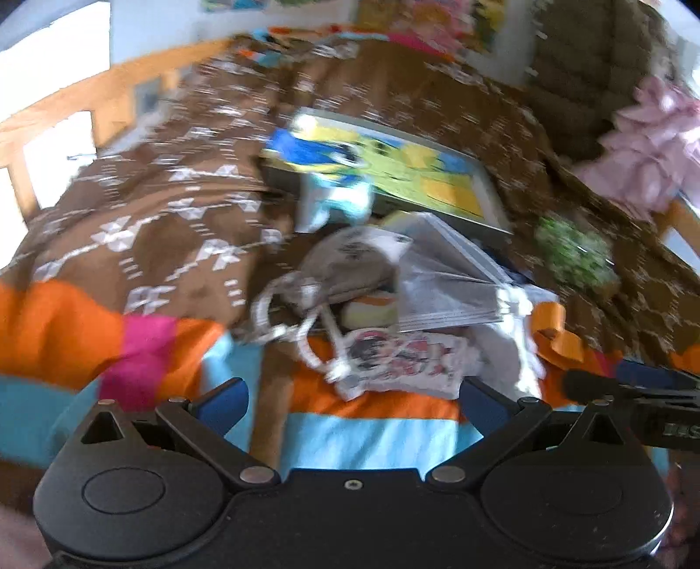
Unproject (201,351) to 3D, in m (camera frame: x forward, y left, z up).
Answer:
(0.214, 0.108, -0.035)

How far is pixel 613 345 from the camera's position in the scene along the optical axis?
0.335 m

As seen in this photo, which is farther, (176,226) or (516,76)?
(516,76)

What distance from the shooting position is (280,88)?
570 mm

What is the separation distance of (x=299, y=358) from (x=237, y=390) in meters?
0.113

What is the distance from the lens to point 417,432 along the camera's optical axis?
0.228m

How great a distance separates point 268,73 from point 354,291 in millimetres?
692

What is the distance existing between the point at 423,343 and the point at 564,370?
0.688ft

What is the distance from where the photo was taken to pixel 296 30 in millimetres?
800

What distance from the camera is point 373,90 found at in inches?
23.17

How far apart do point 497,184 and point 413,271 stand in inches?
16.87

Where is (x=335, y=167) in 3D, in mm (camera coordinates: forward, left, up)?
(478, 29, 208)

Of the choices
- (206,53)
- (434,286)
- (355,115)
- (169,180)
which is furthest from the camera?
(206,53)

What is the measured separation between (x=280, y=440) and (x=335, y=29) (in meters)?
1.219

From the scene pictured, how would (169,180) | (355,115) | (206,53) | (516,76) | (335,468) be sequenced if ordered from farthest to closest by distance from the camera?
(516,76), (206,53), (355,115), (169,180), (335,468)

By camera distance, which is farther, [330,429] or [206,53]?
[206,53]

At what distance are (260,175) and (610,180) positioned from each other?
0.690m

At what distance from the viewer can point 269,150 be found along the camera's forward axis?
39.3 centimetres

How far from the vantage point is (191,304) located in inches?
8.89

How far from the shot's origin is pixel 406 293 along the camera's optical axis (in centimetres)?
24.7

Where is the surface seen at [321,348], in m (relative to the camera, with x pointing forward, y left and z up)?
(0.254, 0.025, -0.036)

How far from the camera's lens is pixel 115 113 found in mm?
377

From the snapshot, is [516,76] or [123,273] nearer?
[123,273]
